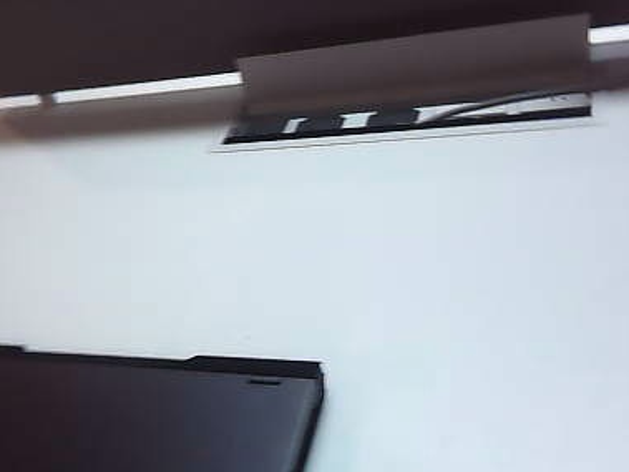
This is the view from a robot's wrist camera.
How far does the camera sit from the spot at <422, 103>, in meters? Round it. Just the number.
0.80
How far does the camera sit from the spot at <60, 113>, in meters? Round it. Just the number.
0.99
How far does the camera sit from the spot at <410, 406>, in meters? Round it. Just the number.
0.49
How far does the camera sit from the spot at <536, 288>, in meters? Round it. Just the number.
0.55
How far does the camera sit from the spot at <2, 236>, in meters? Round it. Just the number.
0.78
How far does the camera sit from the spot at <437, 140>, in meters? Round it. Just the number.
0.74
